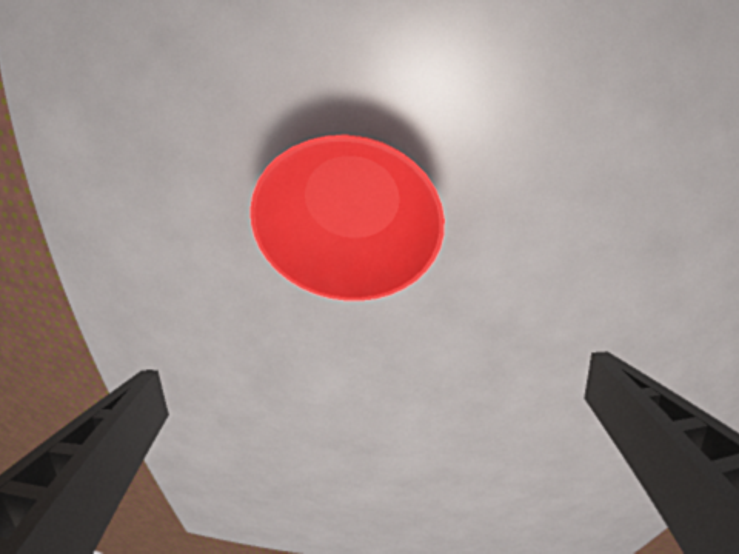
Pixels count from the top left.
Input: Are the gripper and the surface at x=431, y=250 aligned to within 20 mm?
Options: Yes | No
Output: No
Input: left or right of the gripper, the bowl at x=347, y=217?
Options: right | left
Output: left
Input: What lateral offset do the fingertips have to make up to be aligned with the surface at x=528, y=260?
Options: 116 mm to the right | 116 mm to the left
Output: 116 mm to the right
Input: What is the forward (approach-axis) distance from the jaw tips to the bowl?
Options: 343 mm | 237 mm
Output: 237 mm
Input: Estimate the distance between the fingertips and the surface at x=271, y=376.
Options: 799 mm | 1733 mm | 368 mm | 170 mm
Output: 368 mm
Input: Distance from the jaw tips to the surface at x=528, y=260 along the approach axis?
Options: 131 mm | 444 mm | 241 mm | 71 mm
Output: 241 mm
Input: How far forward along the tool axis does the surface at x=431, y=250 sit relative to the gripper's fingertips?
Options: 109 mm | 378 mm | 203 mm | 59 mm
Output: 203 mm
